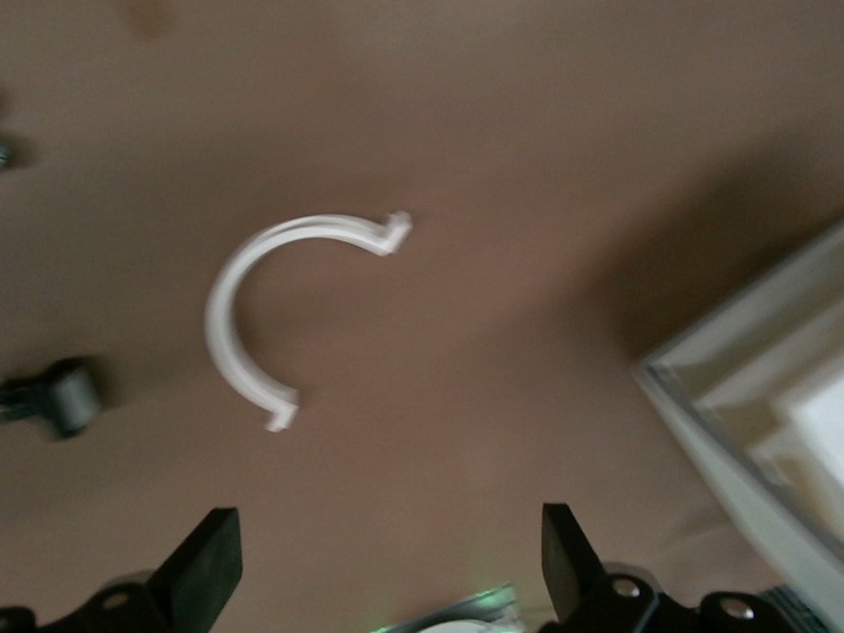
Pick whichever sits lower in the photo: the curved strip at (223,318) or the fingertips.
The fingertips.
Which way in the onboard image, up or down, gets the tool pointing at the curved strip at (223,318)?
Up.
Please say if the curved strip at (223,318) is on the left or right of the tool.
Left.
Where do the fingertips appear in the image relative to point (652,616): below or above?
Above.
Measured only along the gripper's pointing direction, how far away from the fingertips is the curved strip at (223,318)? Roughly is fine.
About 8 inches.
